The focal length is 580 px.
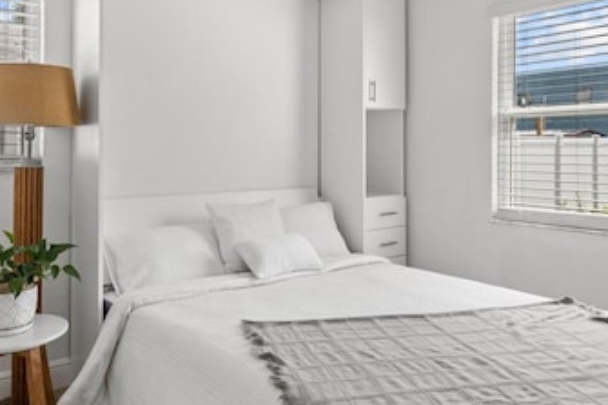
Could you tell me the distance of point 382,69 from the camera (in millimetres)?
3826

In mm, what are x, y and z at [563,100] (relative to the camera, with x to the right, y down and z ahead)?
(1453, -578, 3344)

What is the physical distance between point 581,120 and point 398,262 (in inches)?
57.2

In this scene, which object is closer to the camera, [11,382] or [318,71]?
[11,382]

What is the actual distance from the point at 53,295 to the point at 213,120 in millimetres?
1325

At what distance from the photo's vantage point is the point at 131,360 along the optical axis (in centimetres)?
239

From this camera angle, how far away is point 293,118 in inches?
153

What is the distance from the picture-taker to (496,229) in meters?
3.60

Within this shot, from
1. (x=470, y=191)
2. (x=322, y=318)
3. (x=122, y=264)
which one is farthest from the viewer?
(x=470, y=191)

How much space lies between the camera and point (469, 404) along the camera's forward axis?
5.22 ft

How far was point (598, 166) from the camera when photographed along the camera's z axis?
322cm

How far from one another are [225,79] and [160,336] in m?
1.79

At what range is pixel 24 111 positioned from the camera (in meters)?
2.38

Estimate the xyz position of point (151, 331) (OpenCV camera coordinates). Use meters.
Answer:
(-0.61, 0.51, 2.34)

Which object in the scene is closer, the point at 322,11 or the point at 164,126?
the point at 164,126

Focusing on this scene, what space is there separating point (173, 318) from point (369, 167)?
230cm

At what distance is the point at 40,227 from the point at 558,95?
2.84 metres

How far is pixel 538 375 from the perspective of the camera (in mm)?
1799

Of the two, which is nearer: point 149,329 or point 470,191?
point 149,329

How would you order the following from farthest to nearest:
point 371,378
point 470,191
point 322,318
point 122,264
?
point 470,191, point 122,264, point 322,318, point 371,378

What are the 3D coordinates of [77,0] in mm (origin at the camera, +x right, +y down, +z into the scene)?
(-1179, -1047, 2909)

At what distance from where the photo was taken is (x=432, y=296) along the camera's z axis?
8.79 feet

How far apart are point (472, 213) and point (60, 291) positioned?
2448 millimetres
